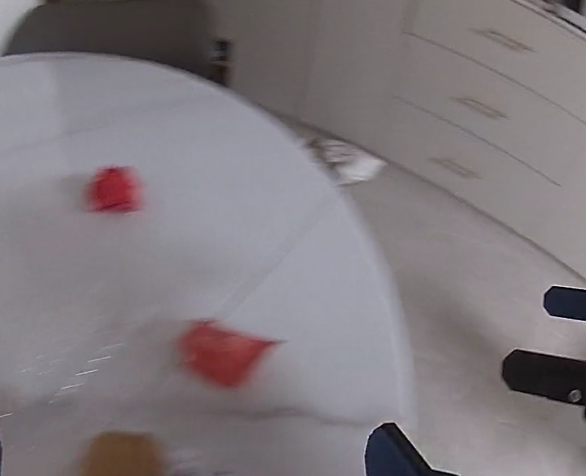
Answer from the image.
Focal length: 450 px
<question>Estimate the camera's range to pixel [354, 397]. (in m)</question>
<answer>0.378 metres.</answer>
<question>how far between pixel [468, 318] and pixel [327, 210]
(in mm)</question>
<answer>1176 millimetres.</answer>
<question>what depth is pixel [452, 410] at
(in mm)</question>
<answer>1248 millimetres.</answer>
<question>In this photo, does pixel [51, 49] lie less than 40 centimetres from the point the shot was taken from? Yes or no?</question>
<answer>No.</answer>
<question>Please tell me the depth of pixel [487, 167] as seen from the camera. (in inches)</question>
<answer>71.4 inches.</answer>
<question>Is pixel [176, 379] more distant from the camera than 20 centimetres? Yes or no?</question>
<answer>Yes.</answer>
